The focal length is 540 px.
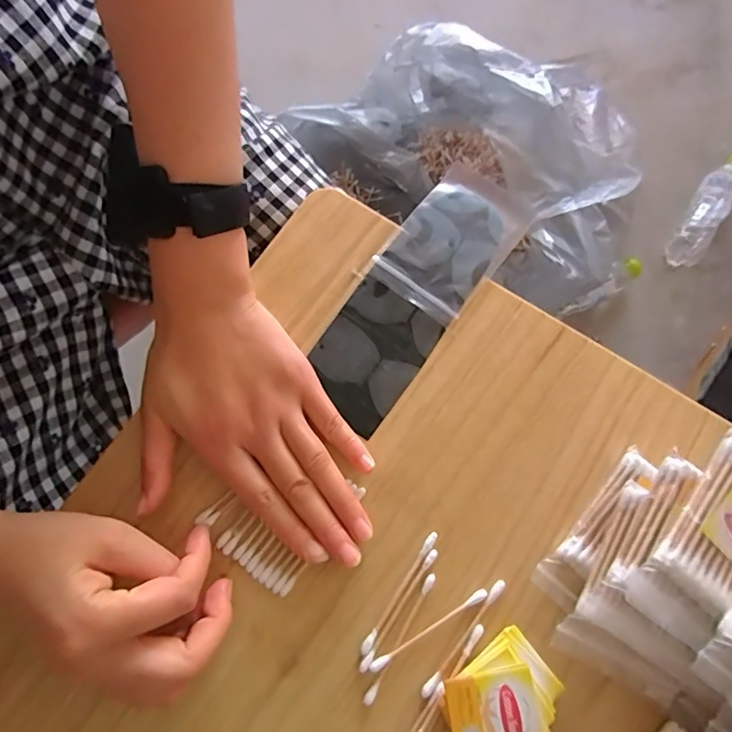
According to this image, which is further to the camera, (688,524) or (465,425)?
(465,425)

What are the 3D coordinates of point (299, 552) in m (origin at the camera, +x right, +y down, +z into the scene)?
(-0.036, 0.100, 0.292)

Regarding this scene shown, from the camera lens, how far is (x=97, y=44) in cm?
33.0

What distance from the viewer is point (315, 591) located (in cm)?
30.0

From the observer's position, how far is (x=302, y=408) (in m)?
0.311

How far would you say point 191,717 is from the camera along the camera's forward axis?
28.1cm

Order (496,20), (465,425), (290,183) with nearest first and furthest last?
1. (465,425)
2. (290,183)
3. (496,20)

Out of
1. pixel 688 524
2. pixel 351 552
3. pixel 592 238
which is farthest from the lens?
pixel 592 238

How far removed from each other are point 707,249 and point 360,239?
81.3 centimetres

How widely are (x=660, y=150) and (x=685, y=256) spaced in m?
0.226

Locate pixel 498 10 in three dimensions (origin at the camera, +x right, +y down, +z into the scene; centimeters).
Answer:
(28.0, -75.1, 114.6)

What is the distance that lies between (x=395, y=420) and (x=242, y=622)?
139 millimetres

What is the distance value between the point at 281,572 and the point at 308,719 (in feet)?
0.242

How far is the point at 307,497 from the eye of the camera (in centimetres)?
29.6

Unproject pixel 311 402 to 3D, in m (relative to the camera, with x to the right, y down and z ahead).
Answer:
(-0.031, 0.021, 0.311)

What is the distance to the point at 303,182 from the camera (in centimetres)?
40.1

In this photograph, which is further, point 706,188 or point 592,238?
point 706,188

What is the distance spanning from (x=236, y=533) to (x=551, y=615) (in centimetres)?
17.6

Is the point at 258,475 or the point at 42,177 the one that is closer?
the point at 258,475

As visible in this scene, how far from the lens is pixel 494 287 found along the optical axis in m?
0.350

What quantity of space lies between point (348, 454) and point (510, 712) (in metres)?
0.150

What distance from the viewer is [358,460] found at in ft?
1.004

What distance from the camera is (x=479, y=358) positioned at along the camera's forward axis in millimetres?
335
